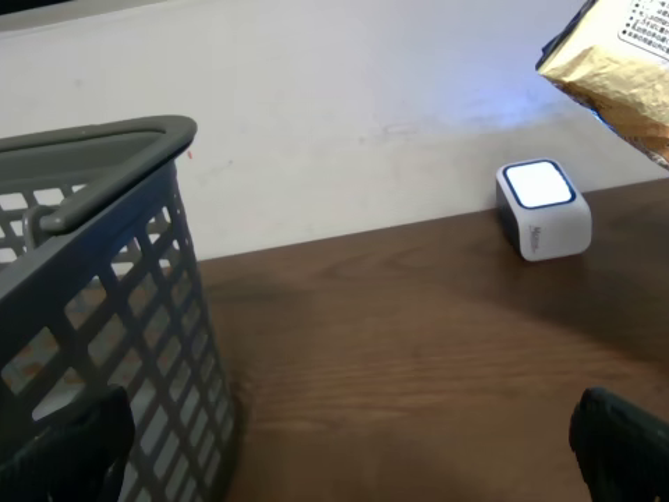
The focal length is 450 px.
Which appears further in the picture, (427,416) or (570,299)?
(570,299)

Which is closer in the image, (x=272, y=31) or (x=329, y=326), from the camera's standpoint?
(x=329, y=326)

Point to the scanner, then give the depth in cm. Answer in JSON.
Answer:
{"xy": [544, 209], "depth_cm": 53.2}

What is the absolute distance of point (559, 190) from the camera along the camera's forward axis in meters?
0.55

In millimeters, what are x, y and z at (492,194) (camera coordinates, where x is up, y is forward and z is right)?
(85, 676, 239)

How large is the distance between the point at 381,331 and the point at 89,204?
1.176 ft

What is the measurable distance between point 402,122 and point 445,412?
1.289 feet

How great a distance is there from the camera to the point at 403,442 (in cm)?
37.6

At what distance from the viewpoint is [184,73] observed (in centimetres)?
59.0

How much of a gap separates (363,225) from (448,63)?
256mm

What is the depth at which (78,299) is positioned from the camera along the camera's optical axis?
0.21 m

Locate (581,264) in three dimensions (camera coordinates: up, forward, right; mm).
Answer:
(-16, 531, 297)

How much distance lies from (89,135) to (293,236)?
404 millimetres

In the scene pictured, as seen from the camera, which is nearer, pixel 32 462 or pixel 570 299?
pixel 32 462

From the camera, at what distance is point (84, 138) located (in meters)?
0.32

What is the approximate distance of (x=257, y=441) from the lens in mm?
406

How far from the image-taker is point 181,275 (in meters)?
0.30

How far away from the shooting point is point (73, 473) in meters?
0.08
